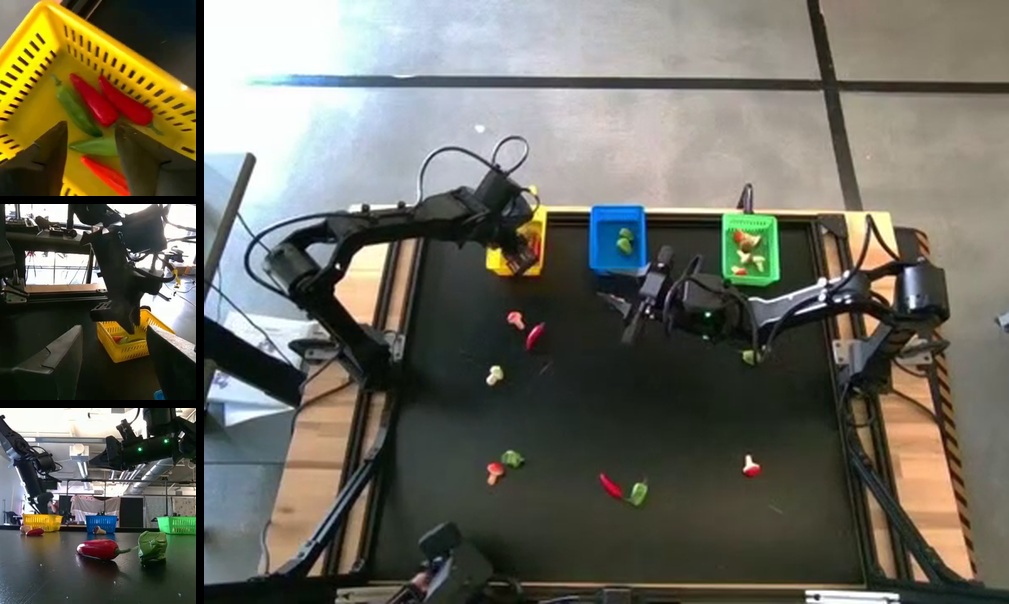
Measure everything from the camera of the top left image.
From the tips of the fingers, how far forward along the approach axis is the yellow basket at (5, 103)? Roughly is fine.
4 cm
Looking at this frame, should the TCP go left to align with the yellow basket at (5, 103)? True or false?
true
